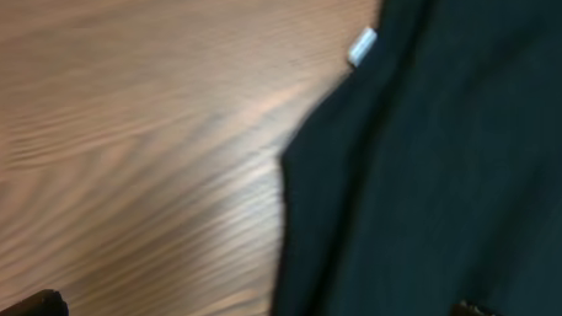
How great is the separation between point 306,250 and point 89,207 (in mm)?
144

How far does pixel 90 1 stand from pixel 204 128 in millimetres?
116

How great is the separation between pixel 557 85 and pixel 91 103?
338 mm

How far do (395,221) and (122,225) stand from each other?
18.3cm

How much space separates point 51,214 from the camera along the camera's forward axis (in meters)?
0.245

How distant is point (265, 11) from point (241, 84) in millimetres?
56

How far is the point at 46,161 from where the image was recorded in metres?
0.249

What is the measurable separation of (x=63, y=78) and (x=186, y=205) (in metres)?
0.117

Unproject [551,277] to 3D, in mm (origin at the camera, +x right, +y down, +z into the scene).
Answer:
(192, 85, 290)

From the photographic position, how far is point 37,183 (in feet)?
0.808

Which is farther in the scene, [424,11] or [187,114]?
[424,11]

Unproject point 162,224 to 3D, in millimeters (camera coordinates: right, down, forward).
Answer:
(-77, 43, 255)

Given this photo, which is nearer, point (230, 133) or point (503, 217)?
point (230, 133)

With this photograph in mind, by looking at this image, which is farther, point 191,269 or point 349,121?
point 349,121

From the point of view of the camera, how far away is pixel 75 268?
243mm

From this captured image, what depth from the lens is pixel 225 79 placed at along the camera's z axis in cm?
27.4

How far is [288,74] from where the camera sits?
28.2cm

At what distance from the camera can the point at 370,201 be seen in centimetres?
27.5

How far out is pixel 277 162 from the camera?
0.272m

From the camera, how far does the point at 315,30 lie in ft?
0.948

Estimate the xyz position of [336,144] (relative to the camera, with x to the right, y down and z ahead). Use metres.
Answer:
(0.037, -0.009, 0.277)
